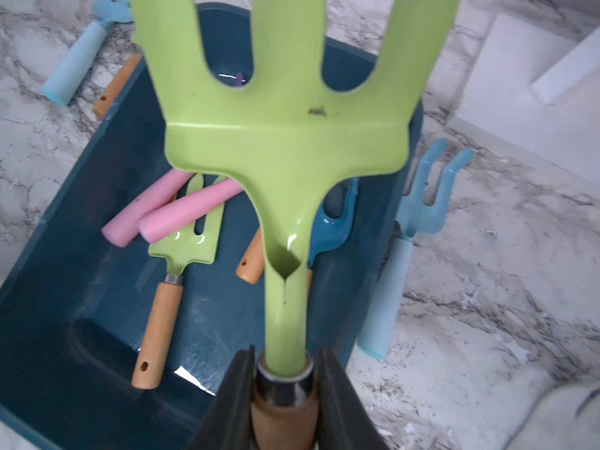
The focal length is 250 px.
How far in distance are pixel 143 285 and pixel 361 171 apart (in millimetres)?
242

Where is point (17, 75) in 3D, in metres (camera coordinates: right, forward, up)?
(-0.345, 0.276, 0.170)

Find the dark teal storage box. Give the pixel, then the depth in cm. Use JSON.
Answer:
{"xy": [15, 312], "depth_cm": 17.3}

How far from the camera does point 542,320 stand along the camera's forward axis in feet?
0.846

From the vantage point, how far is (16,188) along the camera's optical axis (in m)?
0.249

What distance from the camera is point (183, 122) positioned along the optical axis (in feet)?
0.227

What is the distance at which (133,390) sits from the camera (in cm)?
20.9

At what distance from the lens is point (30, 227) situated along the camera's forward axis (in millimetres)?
242

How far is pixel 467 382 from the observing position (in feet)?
0.794

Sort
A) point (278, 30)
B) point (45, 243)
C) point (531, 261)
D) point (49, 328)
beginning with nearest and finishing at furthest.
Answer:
point (278, 30), point (45, 243), point (49, 328), point (531, 261)

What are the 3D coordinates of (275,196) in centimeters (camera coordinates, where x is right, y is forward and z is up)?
(-0.8, 7.5, 0.8)

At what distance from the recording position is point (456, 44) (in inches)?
12.55

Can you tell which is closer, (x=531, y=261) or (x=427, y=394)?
(x=427, y=394)

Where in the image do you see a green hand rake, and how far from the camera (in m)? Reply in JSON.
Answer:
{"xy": [287, 135], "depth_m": 0.075}

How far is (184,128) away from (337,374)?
0.271 ft

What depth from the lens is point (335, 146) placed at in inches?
3.07

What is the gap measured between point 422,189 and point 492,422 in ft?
0.665

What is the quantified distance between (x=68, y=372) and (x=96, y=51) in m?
0.329

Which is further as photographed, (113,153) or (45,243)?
(113,153)
